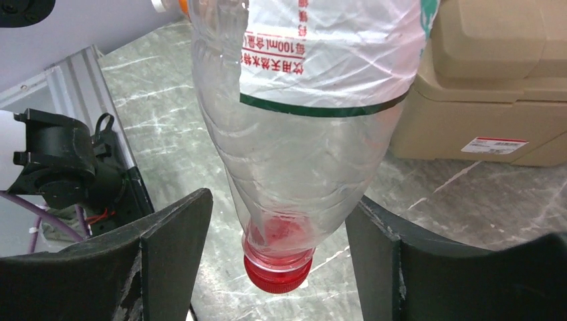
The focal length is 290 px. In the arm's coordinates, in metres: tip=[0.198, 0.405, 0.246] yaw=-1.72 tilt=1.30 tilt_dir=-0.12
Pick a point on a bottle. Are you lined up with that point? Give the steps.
Bottle: at (303, 75)
Where the gripper would land if lowered straight down: (277, 195)
Error right in the picture ≈ 0.021 m
Error up in the picture ≈ -0.003 m
Picture right, in the arm's axes = (cos(yaw), sin(yaw)) = (cos(-1.72), sin(-1.72)) = (-0.149, -0.989)
Picture up, in the arm's axes = (-sin(yaw), cos(yaw)) = (0.989, -0.149)
Move = error right × picture right + error up × picture up = 0.021 × (-0.149, -0.989) + (-0.003) × (0.989, -0.149) = (-0.006, -0.020) m
New position = tip + move = (0.198, 0.405) + (-0.006, -0.020) = (0.192, 0.385) m
Distance to move = √((-0.006)² + (-0.020)²) = 0.021 m
Lined up (within 0.02 m)? 0.021 ≥ 0.02, so no
